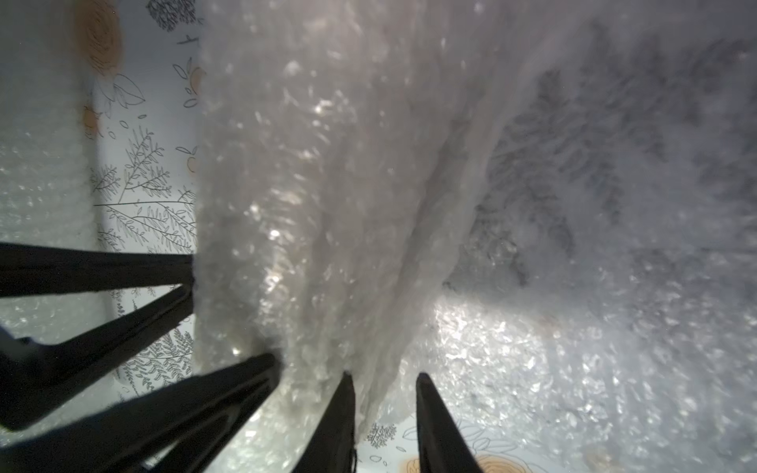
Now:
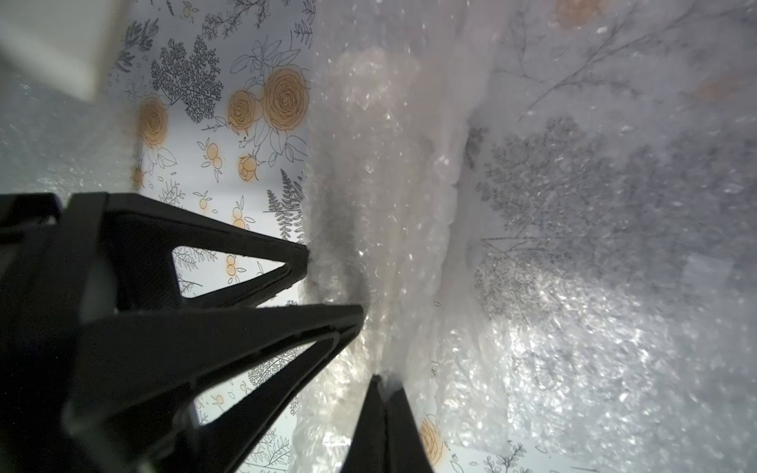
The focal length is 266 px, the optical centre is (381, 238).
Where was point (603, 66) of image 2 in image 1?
out of view
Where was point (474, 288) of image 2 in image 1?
[657, 322]
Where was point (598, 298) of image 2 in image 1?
out of view
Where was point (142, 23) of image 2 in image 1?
out of view
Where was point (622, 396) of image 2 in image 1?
out of view
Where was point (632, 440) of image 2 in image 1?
out of view
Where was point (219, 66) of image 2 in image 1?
out of view
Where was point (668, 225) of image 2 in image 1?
out of view
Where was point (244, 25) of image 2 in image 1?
out of view
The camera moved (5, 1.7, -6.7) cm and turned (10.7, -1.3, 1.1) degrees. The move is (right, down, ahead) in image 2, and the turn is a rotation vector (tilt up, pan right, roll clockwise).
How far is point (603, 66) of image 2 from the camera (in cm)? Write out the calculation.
Same point in image 1: out of view, so can't triangulate
Depth ~ 12.4 cm
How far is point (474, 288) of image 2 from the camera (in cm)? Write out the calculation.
Same point in image 1: (657, 322)
Lens distortion: small
With the camera's turn undone = (657, 322) rotated by (-10.7, 1.3, -1.1) degrees = (696, 378)
Disparity in x = 696 - 474 = 222 px
Pixels from centre = 696 - 381 = 315 px
Depth = (focal length * move right - pixels from centre * move ahead) / disparity = (266 * 5 - 315 * (-6.7)) / 222 = (1330 - (-2110.5)) / 222 = 3440.5 / 222 = 15.5 cm
